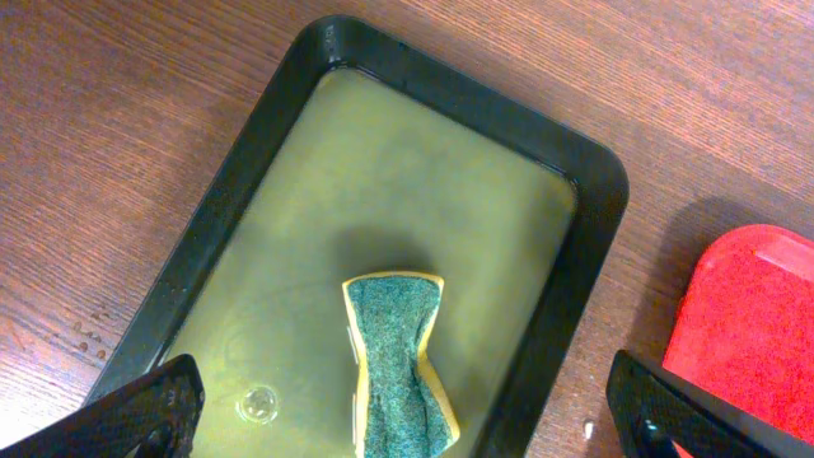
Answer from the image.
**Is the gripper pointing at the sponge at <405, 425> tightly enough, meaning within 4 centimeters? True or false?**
False.

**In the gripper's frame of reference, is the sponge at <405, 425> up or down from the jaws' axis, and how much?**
Down: 9.9 centimeters.

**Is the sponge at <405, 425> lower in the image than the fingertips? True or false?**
True.

